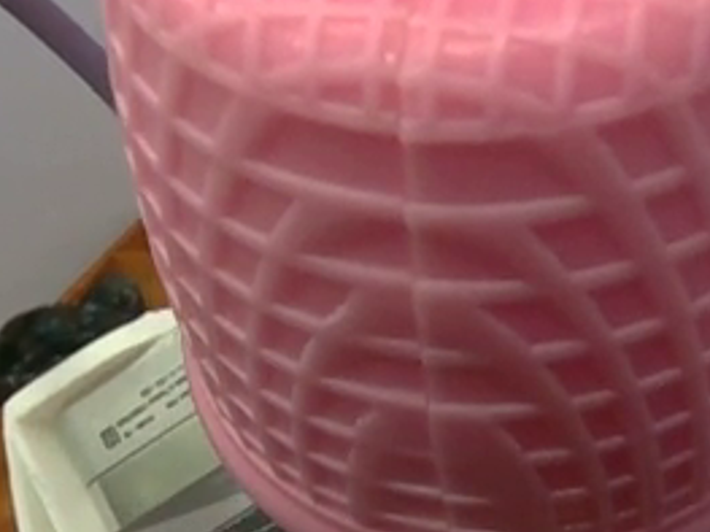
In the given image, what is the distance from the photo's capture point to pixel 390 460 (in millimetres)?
68

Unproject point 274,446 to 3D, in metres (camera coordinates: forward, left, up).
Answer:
(0.073, 0.005, -0.011)

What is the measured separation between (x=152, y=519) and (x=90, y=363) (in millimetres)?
27

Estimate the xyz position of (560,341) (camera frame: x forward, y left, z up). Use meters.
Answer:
(0.061, -0.011, -0.004)

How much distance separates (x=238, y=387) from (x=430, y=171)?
22 mm

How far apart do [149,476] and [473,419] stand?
140 mm

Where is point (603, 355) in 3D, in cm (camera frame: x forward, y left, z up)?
(6.1, -1.3, -0.5)

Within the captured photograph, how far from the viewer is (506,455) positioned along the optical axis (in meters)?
0.07

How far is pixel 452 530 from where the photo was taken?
7.1cm

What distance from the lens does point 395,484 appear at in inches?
2.73

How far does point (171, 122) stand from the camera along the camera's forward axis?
62 mm

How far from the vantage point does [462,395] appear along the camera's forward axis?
0.06 m

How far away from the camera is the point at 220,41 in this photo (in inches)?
2.25

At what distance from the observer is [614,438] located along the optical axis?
0.07m

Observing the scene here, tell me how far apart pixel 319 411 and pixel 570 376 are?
0.58 inches

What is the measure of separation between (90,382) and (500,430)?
140 mm

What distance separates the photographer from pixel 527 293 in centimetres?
5.9
